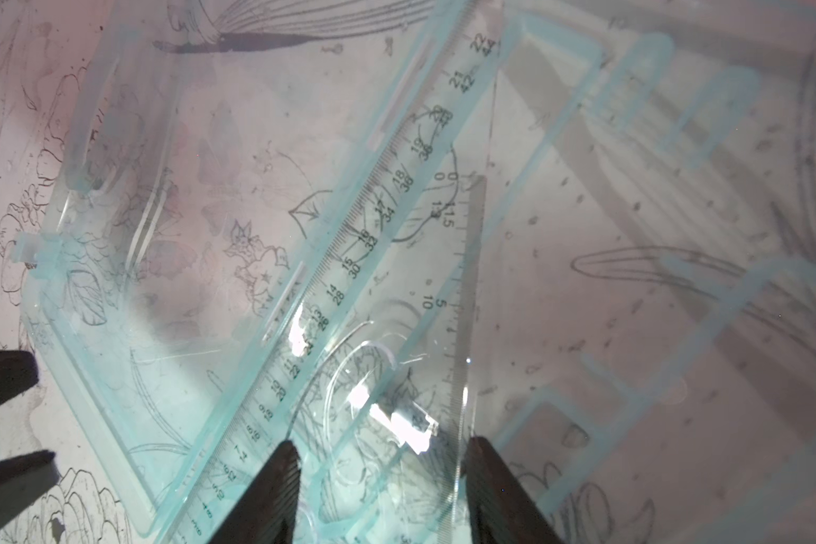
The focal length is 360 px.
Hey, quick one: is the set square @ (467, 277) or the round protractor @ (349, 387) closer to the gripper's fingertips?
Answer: the round protractor
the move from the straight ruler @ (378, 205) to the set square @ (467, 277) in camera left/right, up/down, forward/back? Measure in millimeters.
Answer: 27 millimetres to the right / 22 millimetres down / 13 millimetres back
